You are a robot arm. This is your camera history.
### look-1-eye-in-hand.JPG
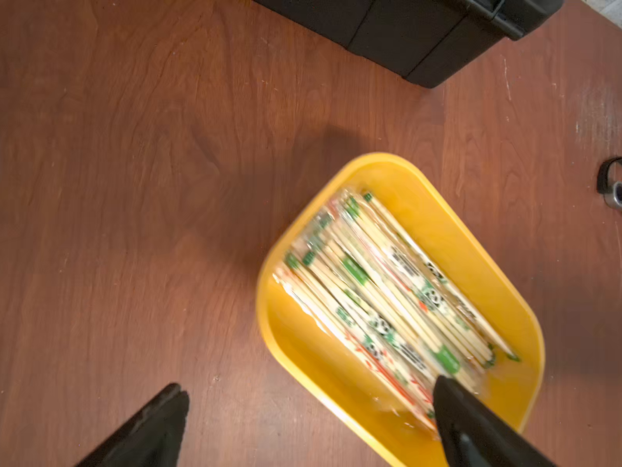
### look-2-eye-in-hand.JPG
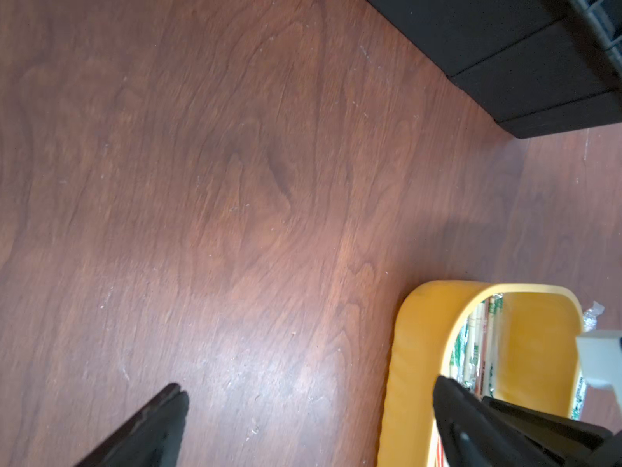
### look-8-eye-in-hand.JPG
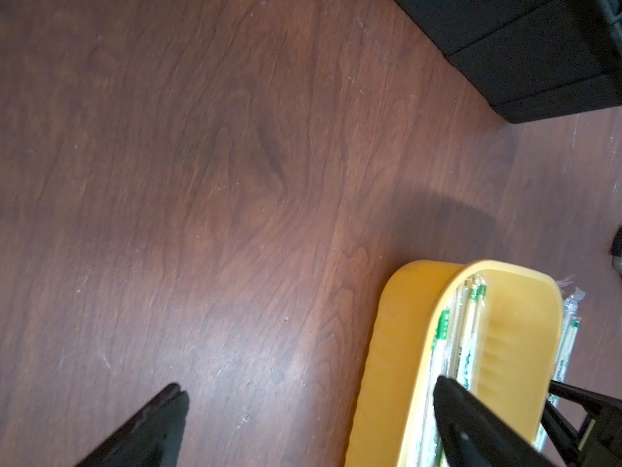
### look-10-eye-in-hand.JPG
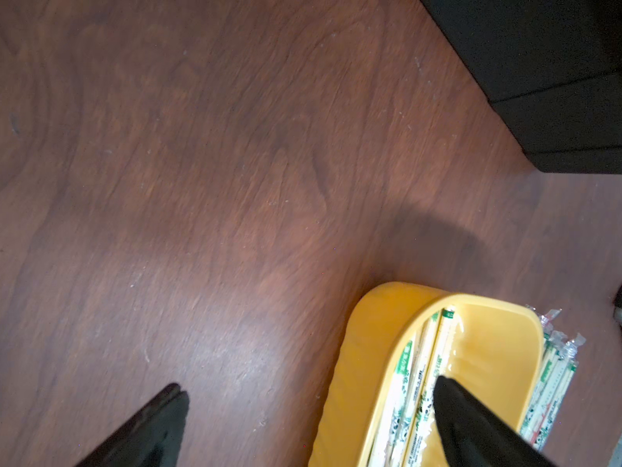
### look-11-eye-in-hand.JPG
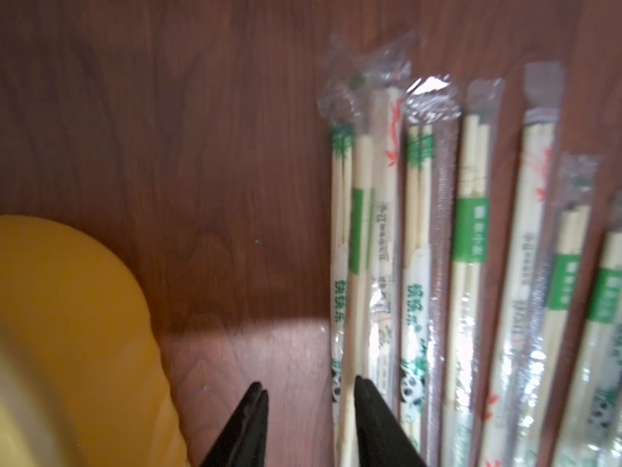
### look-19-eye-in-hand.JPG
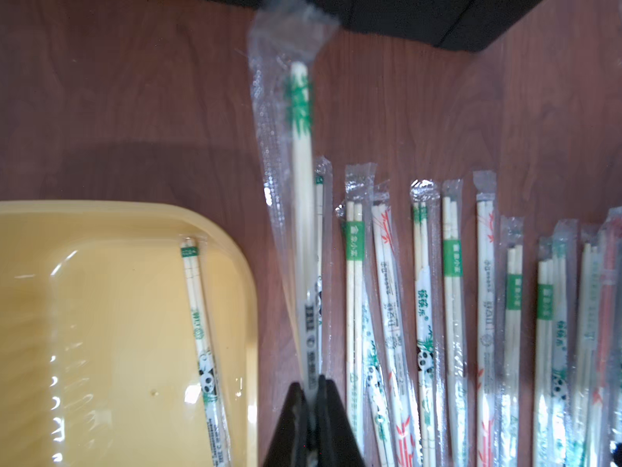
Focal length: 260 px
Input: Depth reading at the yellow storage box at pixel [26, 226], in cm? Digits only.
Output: 15.1
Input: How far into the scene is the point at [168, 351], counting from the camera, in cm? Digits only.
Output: 19.0
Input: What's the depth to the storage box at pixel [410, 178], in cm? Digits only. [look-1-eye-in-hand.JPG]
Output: 20.4
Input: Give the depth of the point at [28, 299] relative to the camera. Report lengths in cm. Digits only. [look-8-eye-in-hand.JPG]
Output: 13.2
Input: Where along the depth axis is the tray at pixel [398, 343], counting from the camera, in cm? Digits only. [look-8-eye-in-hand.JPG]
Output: 18.7
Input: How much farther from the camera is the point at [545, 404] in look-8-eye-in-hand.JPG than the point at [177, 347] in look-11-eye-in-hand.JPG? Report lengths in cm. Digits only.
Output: 13.3
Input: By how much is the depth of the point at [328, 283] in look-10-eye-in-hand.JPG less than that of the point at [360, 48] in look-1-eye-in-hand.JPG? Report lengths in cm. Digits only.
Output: 6.8
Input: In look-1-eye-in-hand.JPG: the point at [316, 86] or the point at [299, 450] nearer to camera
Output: point at [299, 450]
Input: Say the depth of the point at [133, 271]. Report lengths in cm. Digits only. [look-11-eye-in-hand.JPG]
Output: 11.0
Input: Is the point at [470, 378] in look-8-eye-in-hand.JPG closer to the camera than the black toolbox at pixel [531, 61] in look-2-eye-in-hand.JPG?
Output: No.
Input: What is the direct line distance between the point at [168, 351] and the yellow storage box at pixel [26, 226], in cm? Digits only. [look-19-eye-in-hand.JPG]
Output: 10.9
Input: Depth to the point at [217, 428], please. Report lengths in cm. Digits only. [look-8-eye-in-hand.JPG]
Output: 17.8
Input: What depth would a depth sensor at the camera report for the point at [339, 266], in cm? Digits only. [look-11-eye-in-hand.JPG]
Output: 11.6
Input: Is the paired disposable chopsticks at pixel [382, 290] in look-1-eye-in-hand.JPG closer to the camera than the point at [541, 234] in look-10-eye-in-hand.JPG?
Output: Yes.
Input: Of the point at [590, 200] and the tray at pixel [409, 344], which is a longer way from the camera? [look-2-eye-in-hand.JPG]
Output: point at [590, 200]
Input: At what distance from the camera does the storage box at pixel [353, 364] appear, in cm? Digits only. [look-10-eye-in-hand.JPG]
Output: 17.6
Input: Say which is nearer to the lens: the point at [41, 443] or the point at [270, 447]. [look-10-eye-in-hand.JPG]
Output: point at [41, 443]
